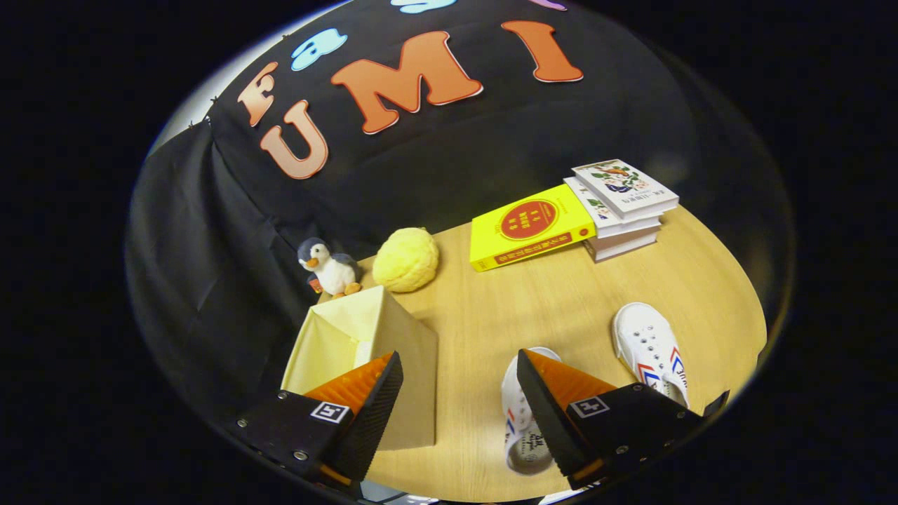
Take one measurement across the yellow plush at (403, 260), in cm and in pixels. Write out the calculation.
Physical span ≈ 14.3 cm
Edge pixels: (374, 260), (438, 260)
Apparent span = 438 − 374 = 64 px
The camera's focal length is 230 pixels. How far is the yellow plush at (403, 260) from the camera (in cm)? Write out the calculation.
Distance from the camera = focal length × physical span / apparent span = 230 × 14.3 / 64 = 51.4 cm
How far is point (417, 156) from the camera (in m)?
0.60
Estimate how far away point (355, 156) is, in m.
0.60
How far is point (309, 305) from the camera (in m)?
0.99
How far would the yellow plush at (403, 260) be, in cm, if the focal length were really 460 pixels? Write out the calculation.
Distance from the camera = focal length × physical span / apparent span = 460 × 14.3 / 64 = 102.8 cm
